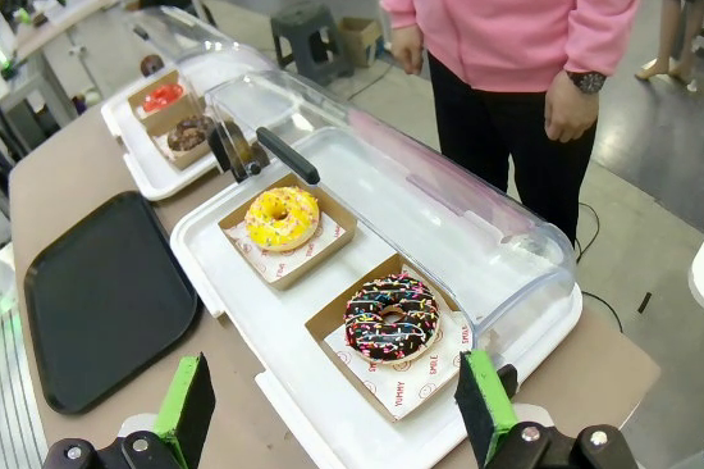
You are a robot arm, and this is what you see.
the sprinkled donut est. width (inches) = 4
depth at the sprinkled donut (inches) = 17
